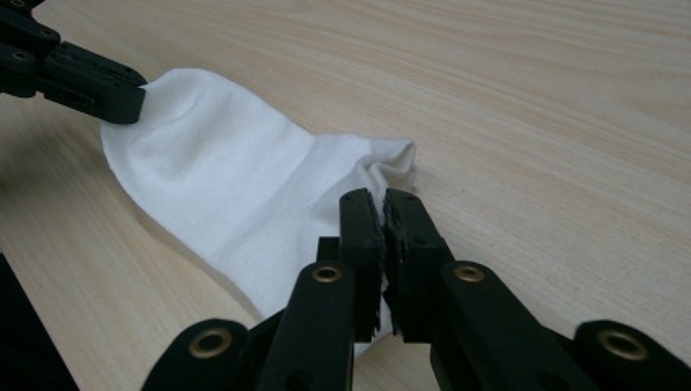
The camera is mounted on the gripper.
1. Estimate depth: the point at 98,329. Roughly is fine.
16 centimeters
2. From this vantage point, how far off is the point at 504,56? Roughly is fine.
19 centimeters
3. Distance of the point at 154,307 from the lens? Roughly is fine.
16 centimeters
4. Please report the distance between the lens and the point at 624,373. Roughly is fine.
5 centimeters
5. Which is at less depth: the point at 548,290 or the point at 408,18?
The point at 548,290
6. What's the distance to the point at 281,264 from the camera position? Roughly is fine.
14 centimeters
